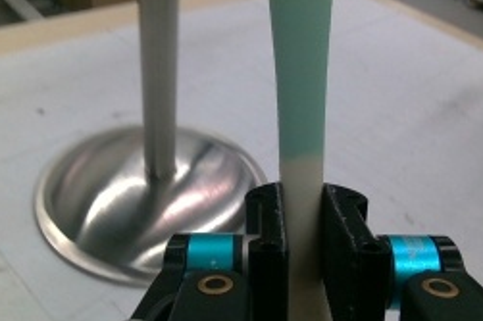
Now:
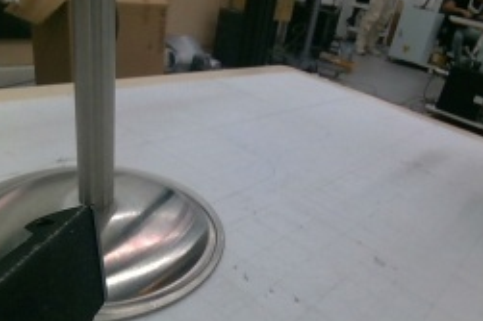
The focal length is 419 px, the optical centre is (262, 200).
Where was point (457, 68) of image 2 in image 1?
out of view
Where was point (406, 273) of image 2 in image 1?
[432, 231]
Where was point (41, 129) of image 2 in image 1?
[91, 78]
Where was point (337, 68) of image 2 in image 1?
out of view
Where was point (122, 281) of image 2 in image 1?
hidden
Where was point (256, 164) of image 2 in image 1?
hidden
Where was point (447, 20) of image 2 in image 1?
out of view
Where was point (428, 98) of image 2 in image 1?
out of view
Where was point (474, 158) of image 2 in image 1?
out of view
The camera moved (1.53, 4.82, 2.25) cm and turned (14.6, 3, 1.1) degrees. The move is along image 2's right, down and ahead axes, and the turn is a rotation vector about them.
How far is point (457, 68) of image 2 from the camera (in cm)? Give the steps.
Same point in image 1: out of view, so can't triangulate
Estimated depth ≈ 306.3 cm
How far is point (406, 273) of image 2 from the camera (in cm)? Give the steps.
Same point in image 1: (432, 231)
Lens distortion: small
Corrected for the turn = (432, 231) rotated by (-14.6, -3, -1.1) degrees = (417, 338)
Shift in y = 338 - 273 = 65 px
Pixels from centre = 338 - 200 = 138 px
Depth = (focal length × move down - pixels from centre × move ahead) / shift = (419 × 4.82 - 138 × 2.25) / 65 = (2019.58 - 310.5) / 65 = 1709.08 / 65 = 26.3 cm
